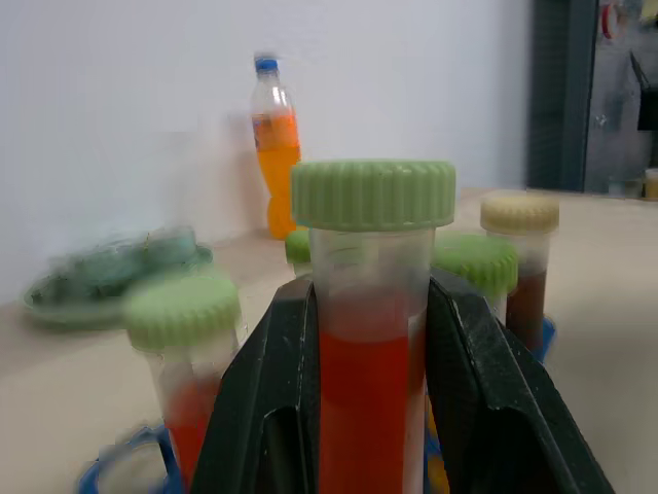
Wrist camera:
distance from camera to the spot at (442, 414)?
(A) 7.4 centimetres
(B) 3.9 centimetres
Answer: (A)
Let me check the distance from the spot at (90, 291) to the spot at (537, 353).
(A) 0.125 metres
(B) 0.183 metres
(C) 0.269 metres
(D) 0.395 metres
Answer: (D)
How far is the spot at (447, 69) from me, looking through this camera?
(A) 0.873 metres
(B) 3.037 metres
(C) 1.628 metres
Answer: (A)
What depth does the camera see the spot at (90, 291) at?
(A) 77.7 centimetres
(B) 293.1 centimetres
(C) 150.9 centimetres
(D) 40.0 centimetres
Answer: (D)
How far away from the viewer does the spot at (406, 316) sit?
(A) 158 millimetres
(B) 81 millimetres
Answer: (B)
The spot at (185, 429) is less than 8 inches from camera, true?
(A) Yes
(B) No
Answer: (A)
